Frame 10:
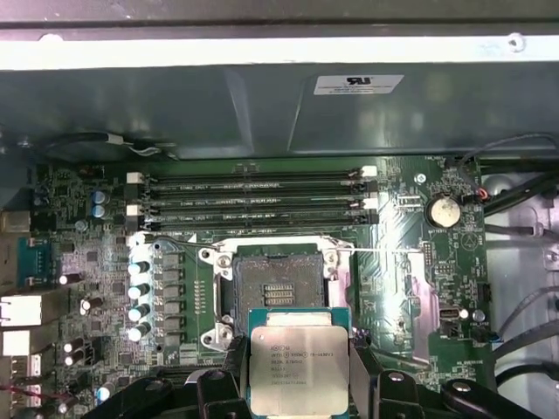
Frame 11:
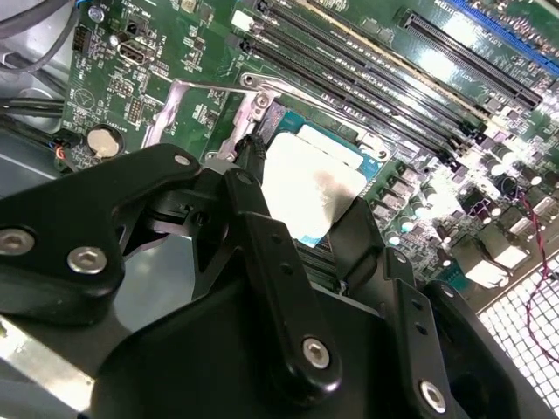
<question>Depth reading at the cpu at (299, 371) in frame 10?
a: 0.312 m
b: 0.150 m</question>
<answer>b</answer>
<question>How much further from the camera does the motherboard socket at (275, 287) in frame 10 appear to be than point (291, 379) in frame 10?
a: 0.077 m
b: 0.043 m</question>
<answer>a</answer>
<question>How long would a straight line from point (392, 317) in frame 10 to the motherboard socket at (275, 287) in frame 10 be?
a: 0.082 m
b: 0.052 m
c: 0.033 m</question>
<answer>a</answer>
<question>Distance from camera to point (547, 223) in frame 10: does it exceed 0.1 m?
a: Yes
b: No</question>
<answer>a</answer>
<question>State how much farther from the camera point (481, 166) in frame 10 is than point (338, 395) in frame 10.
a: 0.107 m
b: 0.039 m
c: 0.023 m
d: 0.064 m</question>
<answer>a</answer>
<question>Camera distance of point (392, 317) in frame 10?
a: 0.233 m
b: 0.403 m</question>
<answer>a</answer>
